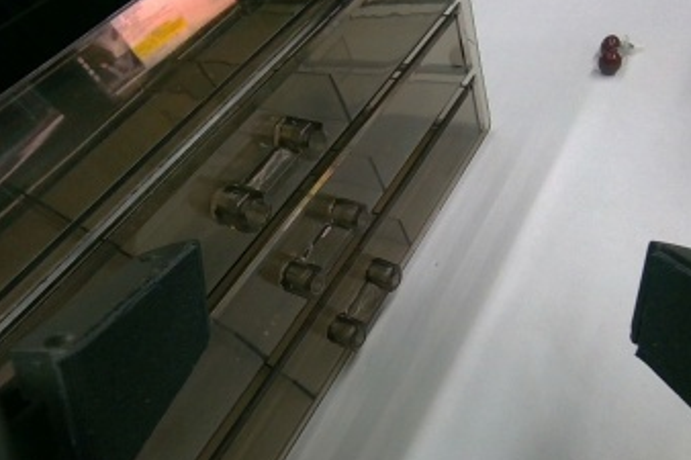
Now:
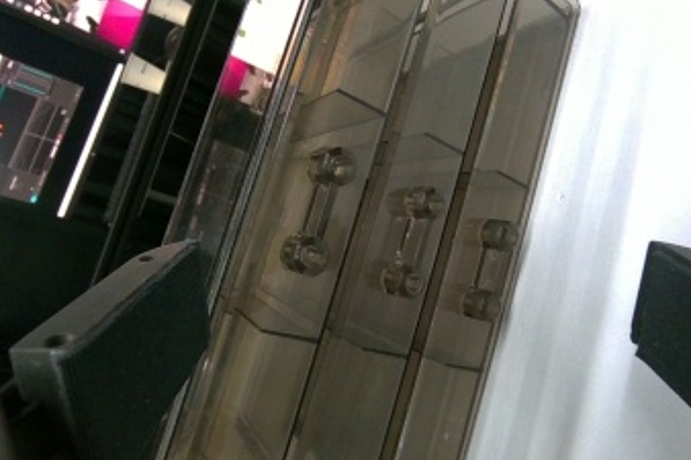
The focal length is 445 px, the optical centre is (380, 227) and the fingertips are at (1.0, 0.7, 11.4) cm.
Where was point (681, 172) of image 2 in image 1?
[535, 278]
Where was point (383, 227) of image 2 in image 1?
[295, 224]
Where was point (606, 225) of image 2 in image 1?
[468, 300]
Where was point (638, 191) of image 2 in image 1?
[500, 281]
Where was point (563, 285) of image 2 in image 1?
[419, 338]
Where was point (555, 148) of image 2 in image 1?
[439, 226]
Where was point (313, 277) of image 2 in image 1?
[244, 233]
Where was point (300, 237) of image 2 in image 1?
[244, 188]
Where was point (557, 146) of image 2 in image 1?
[441, 225]
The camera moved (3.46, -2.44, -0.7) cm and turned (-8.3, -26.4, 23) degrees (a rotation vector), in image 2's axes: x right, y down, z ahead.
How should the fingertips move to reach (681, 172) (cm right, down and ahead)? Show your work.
In image 1: (535, 278)
Lens distortion: small
With the camera's turn undone = (535, 278) rotated by (8.3, 26.4, -23) degrees = (827, 81)
Disparity in x = 827 − 681 = 146 px
Pixels from centre = 827 − 380 = 447 px
Depth = (focal length × move right − pixels from centre × move ahead) / disparity = (445 × 3.46 − 447 × (-0.7)) / 146 = (1539.7 − (-312.9)) / 146 = 1852.6 / 146 = 12.7 cm
Right of the camera = (x − centre x) × depth / focal length = (681 − 380) × 12.7 / 445 = 8.6 cm
Down from the camera = (y − centre y) × depth / focal length = (172 − 227) × 12.7 / 445 = -1.6 cm
From the fingertips = (right, down, depth) − fingertips = (8.6, -1.6, 12.7) − (1.0, 0.7, 11.4) = (7.6, -2.3, 1.3) cm
Would closing now pinch that exact spot? no
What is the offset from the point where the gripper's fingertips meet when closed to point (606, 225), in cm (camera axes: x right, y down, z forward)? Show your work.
In image 1: (468, 300)
Lens distortion: small
With the camera's turn undone = (468, 300) rotated by (8.3, 26.4, -23) degrees = (730, 148)
Disparity in x = 730 − 606 = 124 px
Pixels from centre = 730 − 380 = 350 px
Depth = (focal length × move right − pixels from centre × move ahead) / disparity = (445 × 3.46 − 350 × (-0.7)) / 124 = (1539.7 − (-245)) / 124 = 1784.7 / 124 = 14.4 cm
Right of the camera = (x − centre x) × depth / focal length = (606 − 380) × 14.4 / 445 = 7.3 cm
Down from the camera = (y − centre y) × depth / focal length = (225 − 227) × 14.4 / 445 = -0.1 cm
From the fingertips = (right, down, depth) − fingertips = (7.3, -0.1, 14.4) − (1.0, 0.7, 11.4) = (6.3, -0.8, 3.0) cm
Would closing now pinch that exact spot? no
